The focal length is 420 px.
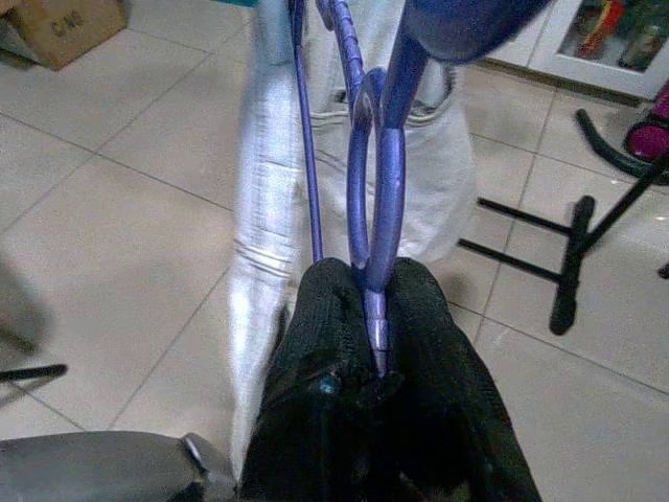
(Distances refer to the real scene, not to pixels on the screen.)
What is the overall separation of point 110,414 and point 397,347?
87.8 centimetres

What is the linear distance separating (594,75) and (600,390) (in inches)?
32.77

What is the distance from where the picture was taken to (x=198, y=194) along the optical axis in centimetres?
104.9

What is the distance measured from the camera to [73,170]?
3.669ft

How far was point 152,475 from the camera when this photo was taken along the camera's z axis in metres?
0.37

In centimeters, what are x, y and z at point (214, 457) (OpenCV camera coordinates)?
(-13.7, 24.3, 48.3)

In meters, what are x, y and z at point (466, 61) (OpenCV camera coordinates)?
(0.020, -0.028, 0.064)

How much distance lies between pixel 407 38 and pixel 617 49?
1.32 meters

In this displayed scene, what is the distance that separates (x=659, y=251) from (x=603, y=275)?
0.485 ft

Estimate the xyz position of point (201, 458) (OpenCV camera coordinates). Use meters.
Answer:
(-0.142, 0.227, 0.449)

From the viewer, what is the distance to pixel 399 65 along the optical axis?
0.208 feet

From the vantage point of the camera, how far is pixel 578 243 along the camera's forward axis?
90.5 cm

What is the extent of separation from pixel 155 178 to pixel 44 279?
345 millimetres

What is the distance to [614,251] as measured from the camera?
916mm

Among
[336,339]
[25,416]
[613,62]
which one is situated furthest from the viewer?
[613,62]

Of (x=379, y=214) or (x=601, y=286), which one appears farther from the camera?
(x=601, y=286)

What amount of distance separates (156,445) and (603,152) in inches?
45.75

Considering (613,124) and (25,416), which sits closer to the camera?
(25,416)

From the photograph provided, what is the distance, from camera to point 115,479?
34.1 cm

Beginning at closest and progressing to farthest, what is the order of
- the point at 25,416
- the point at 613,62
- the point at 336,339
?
the point at 336,339
the point at 25,416
the point at 613,62

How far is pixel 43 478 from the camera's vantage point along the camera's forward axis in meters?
0.30

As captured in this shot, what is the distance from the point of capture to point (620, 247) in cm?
92.2

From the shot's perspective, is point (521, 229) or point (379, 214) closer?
point (379, 214)
